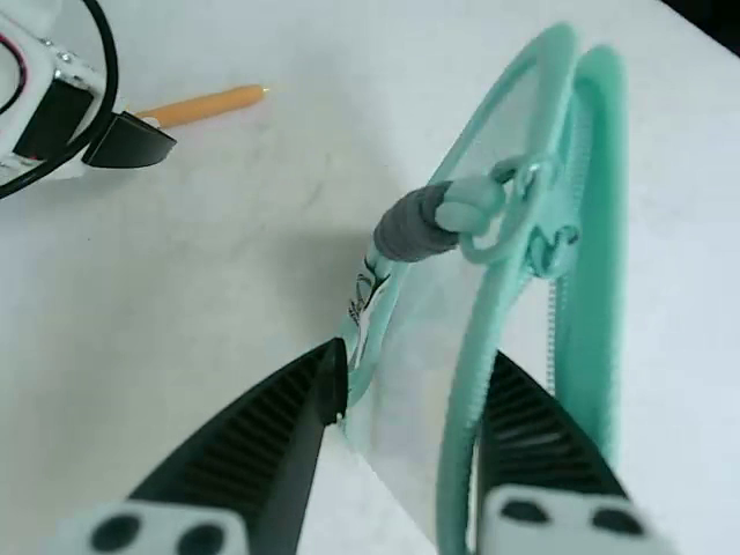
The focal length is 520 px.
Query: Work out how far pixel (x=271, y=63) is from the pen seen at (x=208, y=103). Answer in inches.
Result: About 2.0 inches
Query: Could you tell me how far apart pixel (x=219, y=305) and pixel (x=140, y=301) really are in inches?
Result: About 1.7 inches
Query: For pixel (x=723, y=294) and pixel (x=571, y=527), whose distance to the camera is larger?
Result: Pixel (x=723, y=294)
